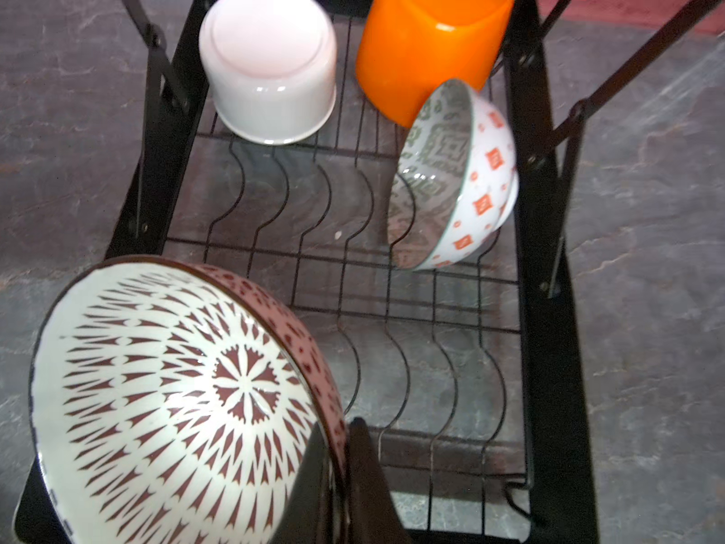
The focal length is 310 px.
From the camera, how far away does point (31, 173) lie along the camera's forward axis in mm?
237

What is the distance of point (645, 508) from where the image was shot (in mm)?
250

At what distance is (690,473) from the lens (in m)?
0.26

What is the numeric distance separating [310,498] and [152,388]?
99mm

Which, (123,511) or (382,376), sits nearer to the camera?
(123,511)

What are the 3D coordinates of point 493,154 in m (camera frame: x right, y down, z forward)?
(0.067, -0.057, 0.165)

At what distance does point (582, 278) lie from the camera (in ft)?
0.96

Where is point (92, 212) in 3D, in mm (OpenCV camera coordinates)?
(-230, -47, 237)

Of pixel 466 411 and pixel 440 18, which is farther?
pixel 466 411

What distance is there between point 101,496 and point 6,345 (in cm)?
19.5

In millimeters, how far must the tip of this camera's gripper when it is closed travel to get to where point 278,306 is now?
43

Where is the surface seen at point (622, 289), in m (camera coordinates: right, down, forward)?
(0.228, 0.014, 0.295)

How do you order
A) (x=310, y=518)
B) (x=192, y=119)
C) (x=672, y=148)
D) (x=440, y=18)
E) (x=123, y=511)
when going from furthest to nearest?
1. (x=672, y=148)
2. (x=192, y=119)
3. (x=440, y=18)
4. (x=123, y=511)
5. (x=310, y=518)

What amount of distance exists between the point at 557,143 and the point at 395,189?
0.381ft

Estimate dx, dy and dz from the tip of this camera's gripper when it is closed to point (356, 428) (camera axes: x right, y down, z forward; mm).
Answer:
(8, -7, -7)

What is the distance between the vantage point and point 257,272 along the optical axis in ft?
0.81

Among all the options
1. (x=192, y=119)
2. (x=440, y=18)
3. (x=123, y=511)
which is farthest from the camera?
(x=192, y=119)

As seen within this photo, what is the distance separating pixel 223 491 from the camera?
0.12 meters

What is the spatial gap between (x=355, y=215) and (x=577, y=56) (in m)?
0.32

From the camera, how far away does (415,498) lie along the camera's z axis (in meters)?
0.23

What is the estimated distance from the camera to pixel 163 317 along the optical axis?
116 mm

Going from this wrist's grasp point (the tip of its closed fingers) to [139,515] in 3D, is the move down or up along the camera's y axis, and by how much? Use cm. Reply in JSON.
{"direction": "down", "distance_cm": 3.9}

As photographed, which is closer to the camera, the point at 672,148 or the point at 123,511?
the point at 123,511

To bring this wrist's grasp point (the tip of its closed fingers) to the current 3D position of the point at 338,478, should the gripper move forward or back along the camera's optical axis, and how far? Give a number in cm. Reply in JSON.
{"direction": "back", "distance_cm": 2.2}

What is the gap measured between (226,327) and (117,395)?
1.95 inches

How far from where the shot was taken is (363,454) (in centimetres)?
7.7

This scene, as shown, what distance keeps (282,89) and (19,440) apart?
29.4cm
